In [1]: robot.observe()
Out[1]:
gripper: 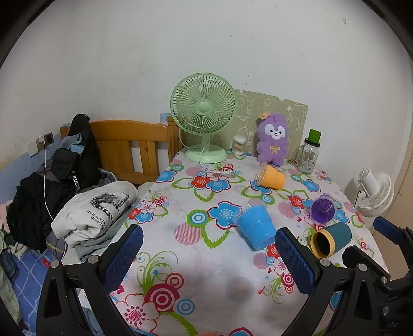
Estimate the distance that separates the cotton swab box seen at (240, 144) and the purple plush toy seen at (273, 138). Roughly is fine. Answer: 15 cm.
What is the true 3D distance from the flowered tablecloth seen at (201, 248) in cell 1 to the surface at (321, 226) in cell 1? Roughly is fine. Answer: 32 cm.
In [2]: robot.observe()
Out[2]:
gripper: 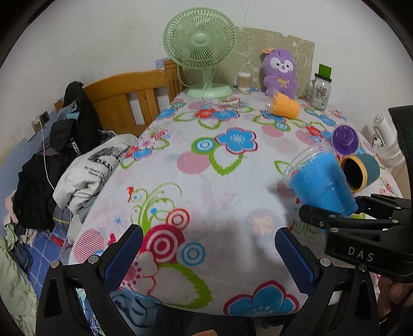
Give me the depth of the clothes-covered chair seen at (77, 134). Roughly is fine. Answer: 57 cm.
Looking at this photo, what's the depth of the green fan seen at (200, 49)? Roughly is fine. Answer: 34 cm.
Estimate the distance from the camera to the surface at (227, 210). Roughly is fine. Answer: 20 cm.
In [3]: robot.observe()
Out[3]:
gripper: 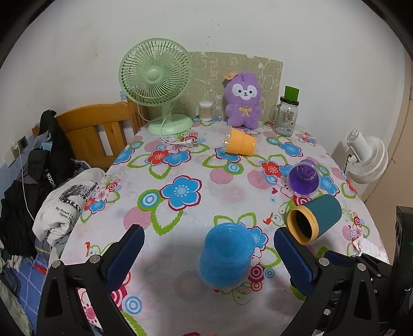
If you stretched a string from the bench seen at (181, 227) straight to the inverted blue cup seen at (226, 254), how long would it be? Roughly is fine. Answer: 13 cm.
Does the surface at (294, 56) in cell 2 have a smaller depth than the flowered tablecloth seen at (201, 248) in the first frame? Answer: Nope.
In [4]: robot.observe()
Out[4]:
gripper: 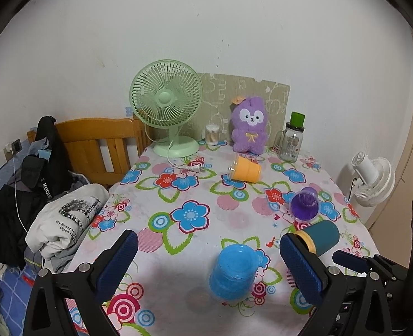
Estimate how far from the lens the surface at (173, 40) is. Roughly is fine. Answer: 52 cm.
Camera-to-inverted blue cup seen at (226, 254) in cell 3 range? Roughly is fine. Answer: 15 cm.
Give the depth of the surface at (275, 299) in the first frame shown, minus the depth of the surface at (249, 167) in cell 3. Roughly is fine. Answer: -19 cm.
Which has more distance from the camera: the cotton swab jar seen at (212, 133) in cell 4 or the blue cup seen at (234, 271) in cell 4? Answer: The cotton swab jar.
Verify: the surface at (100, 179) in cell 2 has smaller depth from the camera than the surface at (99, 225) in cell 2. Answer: Nope.
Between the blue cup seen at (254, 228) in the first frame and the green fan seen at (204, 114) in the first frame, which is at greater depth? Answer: The green fan.
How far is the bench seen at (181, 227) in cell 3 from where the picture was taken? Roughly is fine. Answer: 26 cm.
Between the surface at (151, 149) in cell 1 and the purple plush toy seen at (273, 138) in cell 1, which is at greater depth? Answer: The surface at (151, 149) in cell 1.
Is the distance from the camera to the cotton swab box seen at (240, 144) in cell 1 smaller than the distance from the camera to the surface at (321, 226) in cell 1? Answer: Nope.
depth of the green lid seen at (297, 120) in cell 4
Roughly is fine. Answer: 53 cm.
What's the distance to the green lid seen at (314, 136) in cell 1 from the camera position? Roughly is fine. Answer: 51 cm.
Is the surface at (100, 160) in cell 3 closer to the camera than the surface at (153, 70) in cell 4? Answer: Nope.
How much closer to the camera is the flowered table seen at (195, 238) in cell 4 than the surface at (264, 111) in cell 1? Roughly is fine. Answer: 32 cm.
